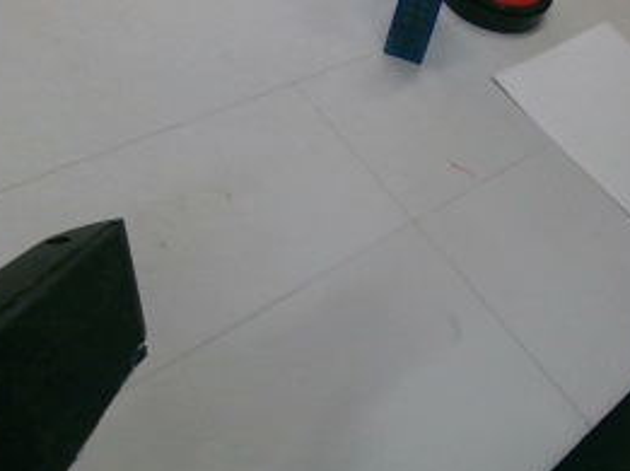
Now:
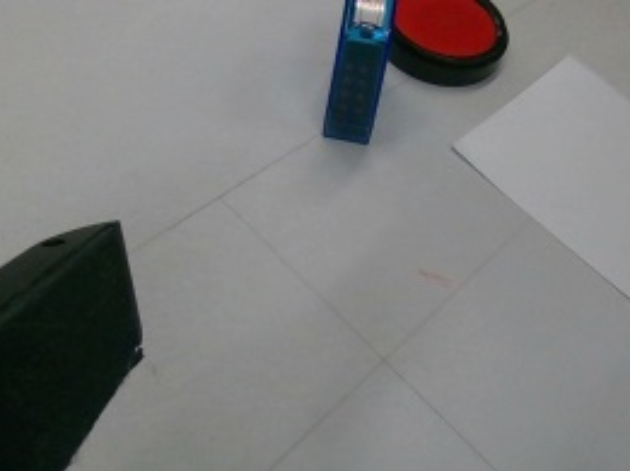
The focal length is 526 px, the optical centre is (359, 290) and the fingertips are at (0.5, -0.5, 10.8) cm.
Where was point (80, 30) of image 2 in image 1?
out of view
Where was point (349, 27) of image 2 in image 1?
out of view
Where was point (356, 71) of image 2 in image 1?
[418, 4]
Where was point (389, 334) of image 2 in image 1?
[421, 203]
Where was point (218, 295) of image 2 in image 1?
[285, 152]
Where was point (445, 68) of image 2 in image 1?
[494, 13]
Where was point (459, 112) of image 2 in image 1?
[502, 52]
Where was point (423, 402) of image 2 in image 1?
[443, 256]
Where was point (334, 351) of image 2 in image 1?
[374, 207]
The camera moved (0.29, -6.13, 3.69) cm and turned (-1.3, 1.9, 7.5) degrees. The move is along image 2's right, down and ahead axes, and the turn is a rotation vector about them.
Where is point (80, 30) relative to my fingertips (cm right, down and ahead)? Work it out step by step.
Match in image 1: out of view, so can't triangulate
Depth ≈ 23.6 cm
Right of the camera ≈ -12.7 cm
Down from the camera ≈ -11.8 cm
Offset = (right, down, depth) − fingertips = (-12.7, -11.8, 23.6) − (0.5, -0.5, 10.8) = (-13.2, -11.3, 12.8) cm
Would the fingertips close on that exact spot? no
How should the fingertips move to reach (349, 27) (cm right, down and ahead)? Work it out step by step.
Match in image 1: out of view, so can't triangulate
Depth ≈ 18.9 cm
Right of the camera = (x − centre x) × depth ÷ focal length = (349 − 359) × 18.9 ÷ 526 = -0.4 cm
Down from the camera = (y − centre y) × depth ÷ focal length = (27 − 290) × 18.9 ÷ 526 = -9.4 cm
Offset = (right, down, depth) − fingertips = (-0.4, -9.4, 18.9) − (0.5, -0.5, 10.8) = (-0.9, -8.9, 8.1) cm
Would the fingertips close on that exact spot? no
